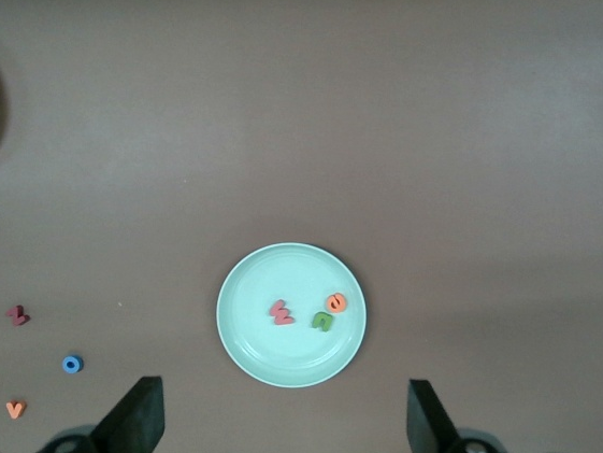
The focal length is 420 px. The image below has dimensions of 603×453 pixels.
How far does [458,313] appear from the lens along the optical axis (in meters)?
0.555

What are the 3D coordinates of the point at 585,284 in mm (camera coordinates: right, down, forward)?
(381, 78, 538)

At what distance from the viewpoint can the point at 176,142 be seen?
22.07 inches

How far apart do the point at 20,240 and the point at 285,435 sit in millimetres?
465

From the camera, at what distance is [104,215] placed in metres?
0.579

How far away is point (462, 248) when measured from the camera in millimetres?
546

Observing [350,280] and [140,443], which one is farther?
[350,280]

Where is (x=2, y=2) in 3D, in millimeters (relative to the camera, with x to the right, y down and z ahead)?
(-387, -290, 559)

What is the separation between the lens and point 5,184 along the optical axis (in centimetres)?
58.5

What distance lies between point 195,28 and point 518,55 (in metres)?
0.413

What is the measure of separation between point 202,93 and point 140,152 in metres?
0.115

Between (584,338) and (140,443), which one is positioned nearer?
(140,443)

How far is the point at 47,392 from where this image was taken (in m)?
0.613

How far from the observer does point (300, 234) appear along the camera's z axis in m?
0.561

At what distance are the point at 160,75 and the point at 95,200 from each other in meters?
0.191

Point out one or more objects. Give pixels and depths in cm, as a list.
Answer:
- green plate (253, 349): 57.4 cm

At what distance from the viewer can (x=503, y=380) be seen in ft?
1.835
